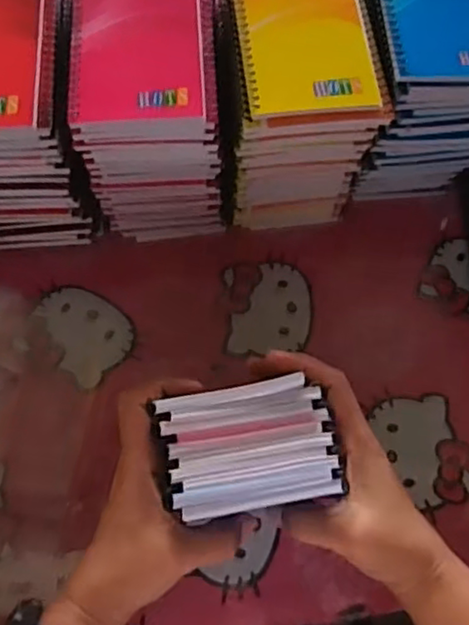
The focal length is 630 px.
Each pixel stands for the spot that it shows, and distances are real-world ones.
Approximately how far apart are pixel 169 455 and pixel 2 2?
0.30 m

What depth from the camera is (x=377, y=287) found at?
50.6 cm

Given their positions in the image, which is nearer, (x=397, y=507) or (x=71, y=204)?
(x=397, y=507)

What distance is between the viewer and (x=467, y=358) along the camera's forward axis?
0.49m

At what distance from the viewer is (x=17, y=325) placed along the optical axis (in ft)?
1.60

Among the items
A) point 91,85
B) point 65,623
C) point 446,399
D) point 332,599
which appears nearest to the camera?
point 65,623

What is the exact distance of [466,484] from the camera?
462 mm

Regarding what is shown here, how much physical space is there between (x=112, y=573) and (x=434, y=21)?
0.38 meters

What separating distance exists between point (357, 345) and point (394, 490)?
5.93 inches

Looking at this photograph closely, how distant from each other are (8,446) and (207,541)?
195mm

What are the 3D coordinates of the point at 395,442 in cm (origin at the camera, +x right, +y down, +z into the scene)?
(11.7, 9.3, 47.0)

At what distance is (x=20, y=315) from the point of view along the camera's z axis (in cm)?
49.0

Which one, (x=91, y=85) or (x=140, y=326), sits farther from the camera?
(x=140, y=326)

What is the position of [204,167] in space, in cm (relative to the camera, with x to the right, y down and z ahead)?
(-2.1, -9.9, 42.0)

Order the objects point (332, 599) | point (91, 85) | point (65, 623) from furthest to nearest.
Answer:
1. point (332, 599)
2. point (91, 85)
3. point (65, 623)

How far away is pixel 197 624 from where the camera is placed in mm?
432

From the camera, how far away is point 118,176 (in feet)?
1.40

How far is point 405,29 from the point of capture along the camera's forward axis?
38.7 centimetres

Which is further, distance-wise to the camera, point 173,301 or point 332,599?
point 173,301

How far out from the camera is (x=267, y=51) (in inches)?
15.00

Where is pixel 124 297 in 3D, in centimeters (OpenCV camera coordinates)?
(-8.6, -1.3, 49.5)

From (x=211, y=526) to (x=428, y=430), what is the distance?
0.20 meters

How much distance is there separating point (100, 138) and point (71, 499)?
9.73 inches
